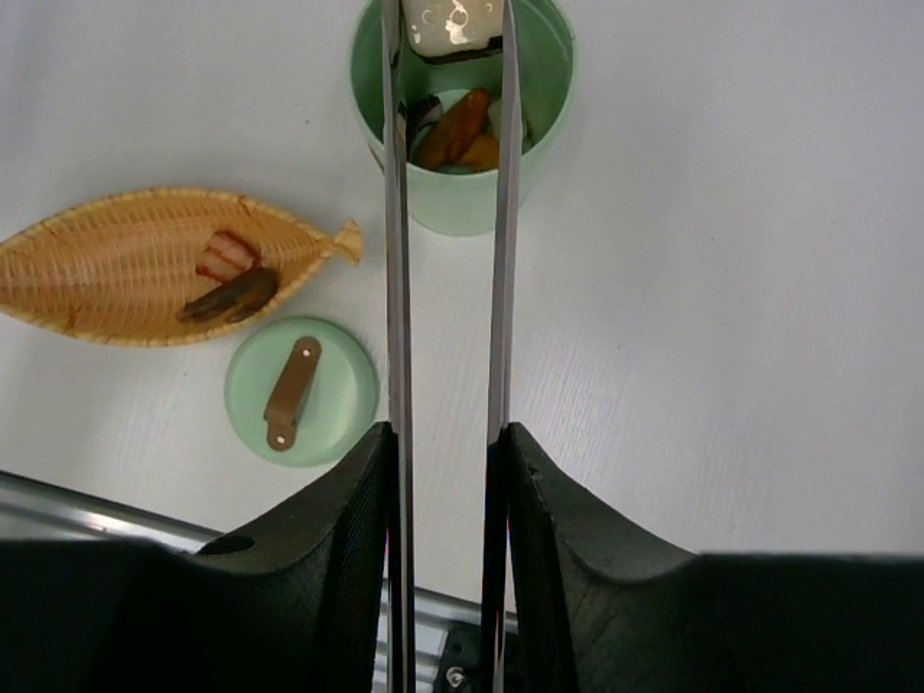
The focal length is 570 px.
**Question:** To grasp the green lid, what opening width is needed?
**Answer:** 106 millimetres or so.

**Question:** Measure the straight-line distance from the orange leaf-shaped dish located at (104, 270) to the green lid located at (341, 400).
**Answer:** Estimated: 197 millimetres.

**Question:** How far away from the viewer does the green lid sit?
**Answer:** Roughly 394 millimetres.

